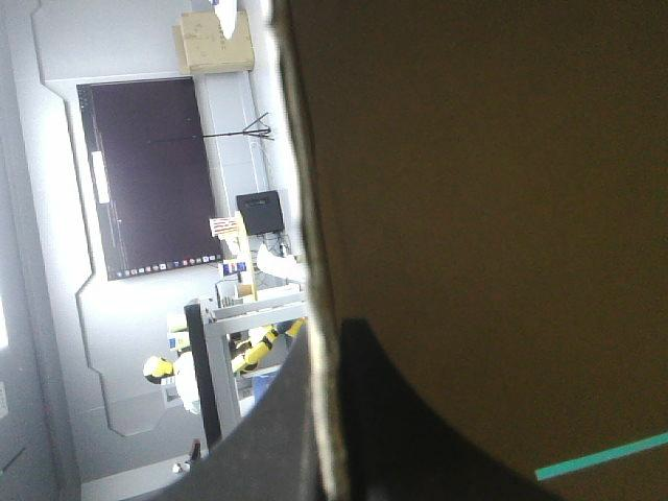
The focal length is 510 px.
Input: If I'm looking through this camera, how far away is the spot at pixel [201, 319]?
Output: 1.55 m
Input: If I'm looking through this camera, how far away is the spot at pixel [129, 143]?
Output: 4.28 m
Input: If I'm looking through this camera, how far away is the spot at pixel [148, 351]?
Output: 4.08 m
